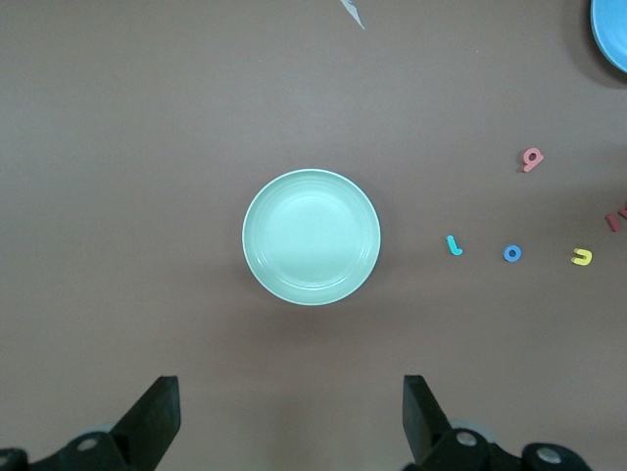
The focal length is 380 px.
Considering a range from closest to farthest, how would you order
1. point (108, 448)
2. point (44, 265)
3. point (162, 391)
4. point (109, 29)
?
point (108, 448), point (162, 391), point (109, 29), point (44, 265)

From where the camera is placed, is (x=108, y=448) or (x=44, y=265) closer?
(x=108, y=448)

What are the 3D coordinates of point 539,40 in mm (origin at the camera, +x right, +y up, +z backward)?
(308, 275, -519)

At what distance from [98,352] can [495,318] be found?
2.066 feet

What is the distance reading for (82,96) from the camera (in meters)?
0.539

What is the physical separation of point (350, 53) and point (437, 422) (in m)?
0.517

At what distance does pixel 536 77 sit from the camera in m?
0.527

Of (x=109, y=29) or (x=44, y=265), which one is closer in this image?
(x=109, y=29)

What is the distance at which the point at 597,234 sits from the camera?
1.845 ft

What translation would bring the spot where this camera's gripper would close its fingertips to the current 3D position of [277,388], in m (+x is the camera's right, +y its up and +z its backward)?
(-0.052, -0.176, -0.445)

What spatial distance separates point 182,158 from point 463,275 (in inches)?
17.86

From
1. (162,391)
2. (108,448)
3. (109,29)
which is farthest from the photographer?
(109,29)

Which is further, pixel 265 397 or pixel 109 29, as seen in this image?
pixel 265 397

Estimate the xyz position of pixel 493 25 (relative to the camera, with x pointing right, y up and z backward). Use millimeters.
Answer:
(243, 295, -517)

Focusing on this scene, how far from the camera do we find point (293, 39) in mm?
523

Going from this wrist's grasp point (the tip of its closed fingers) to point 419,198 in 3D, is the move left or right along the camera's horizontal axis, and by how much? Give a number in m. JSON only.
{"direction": "right", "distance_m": 0.162}

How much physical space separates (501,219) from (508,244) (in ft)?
0.135

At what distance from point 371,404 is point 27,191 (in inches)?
24.54

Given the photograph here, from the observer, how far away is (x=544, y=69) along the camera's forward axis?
525 millimetres

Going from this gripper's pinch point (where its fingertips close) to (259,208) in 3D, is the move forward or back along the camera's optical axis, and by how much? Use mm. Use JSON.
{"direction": "forward", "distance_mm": 384}

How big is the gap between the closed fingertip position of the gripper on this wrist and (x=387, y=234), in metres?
0.425

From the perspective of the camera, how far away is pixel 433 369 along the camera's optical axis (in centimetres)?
60.1

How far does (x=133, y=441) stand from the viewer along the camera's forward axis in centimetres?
11.4

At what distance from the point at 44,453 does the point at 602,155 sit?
3.276ft

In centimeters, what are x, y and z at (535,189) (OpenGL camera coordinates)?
(32.1, 7.3, -55.3)

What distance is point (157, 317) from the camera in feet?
1.945

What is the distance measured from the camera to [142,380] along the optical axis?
24.03 inches
